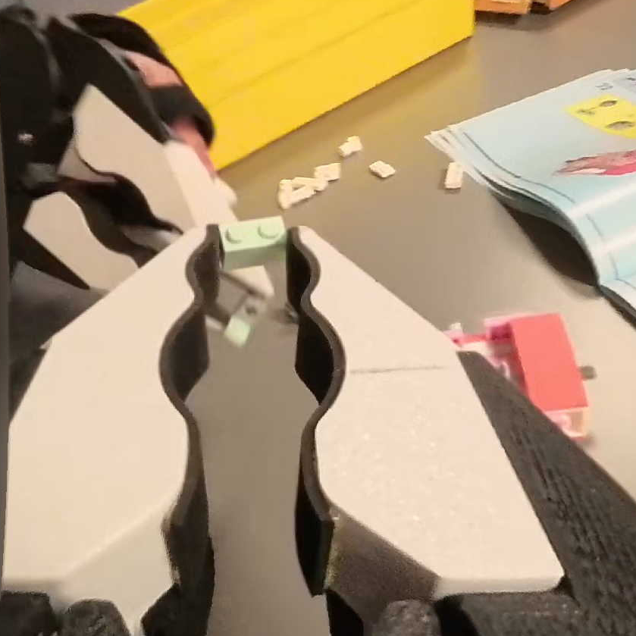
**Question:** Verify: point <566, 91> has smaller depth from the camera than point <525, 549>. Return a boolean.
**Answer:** False

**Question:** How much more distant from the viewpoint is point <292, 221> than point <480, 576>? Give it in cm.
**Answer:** About 30.7 centimeters.

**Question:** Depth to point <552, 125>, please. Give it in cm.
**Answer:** About 37.9 centimeters.

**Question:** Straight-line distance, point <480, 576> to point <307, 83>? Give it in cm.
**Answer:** About 44.5 centimeters.

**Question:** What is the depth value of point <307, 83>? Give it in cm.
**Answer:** About 46.0 centimeters.

